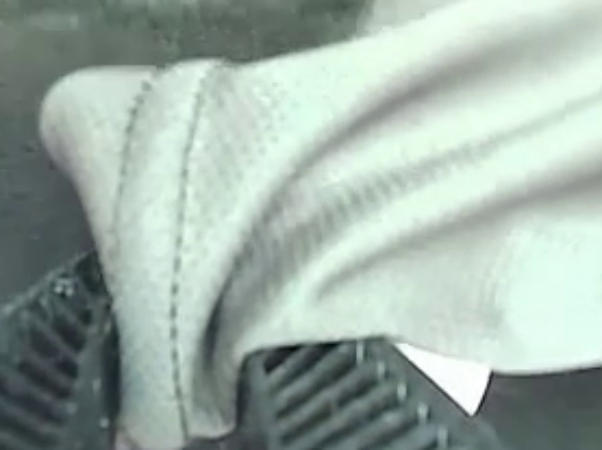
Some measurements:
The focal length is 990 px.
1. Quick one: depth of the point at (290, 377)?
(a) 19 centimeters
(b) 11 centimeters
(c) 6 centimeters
(b) 11 centimeters
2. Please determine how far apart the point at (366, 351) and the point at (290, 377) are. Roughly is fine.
1 centimeter
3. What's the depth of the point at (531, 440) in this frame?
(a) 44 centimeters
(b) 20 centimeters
(b) 20 centimeters
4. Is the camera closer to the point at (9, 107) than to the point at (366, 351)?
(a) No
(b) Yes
(a) No
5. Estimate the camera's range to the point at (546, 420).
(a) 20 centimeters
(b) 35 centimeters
(a) 20 centimeters
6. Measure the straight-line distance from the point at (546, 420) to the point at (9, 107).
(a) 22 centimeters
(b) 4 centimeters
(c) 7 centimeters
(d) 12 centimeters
(d) 12 centimeters
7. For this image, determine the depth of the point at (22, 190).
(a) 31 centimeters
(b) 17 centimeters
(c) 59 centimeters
(b) 17 centimeters
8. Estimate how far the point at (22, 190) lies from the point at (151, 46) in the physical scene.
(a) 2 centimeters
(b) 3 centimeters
(b) 3 centimeters
